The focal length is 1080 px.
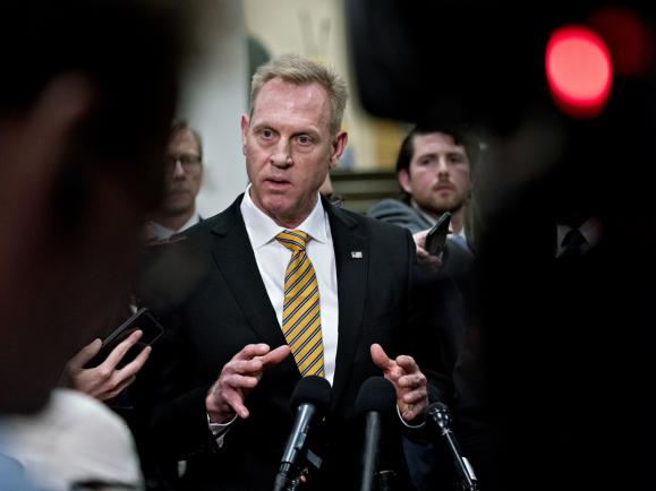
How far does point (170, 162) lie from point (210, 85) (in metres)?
0.13

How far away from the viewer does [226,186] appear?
4.92 metres

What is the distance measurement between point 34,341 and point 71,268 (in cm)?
8

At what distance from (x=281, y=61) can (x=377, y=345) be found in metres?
1.12

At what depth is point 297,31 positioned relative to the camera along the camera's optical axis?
20.7ft

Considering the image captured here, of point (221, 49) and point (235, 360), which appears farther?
point (235, 360)

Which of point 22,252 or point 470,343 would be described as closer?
point 22,252

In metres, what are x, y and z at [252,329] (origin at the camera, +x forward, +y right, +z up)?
(3.53, -0.25, -0.28)

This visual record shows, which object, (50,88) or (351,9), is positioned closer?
(50,88)

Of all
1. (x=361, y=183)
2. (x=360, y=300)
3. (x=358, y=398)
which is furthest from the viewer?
(x=361, y=183)

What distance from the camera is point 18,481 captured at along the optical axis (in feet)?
2.61

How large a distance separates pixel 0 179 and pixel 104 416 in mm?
243

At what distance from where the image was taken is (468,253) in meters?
4.43

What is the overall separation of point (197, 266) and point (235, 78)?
2.47 m

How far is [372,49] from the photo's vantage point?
1489mm

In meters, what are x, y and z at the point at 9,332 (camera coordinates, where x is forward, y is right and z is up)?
(0.96, -0.28, -0.08)

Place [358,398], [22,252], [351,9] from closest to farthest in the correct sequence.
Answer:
[22,252] → [351,9] → [358,398]

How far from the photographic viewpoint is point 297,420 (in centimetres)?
294

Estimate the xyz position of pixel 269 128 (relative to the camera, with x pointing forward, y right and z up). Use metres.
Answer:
(3.78, -0.21, 0.41)

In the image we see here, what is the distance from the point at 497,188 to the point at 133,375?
1945 mm

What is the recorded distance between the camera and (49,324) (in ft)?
3.32

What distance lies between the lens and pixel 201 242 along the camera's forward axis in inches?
146

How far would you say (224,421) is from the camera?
343 cm
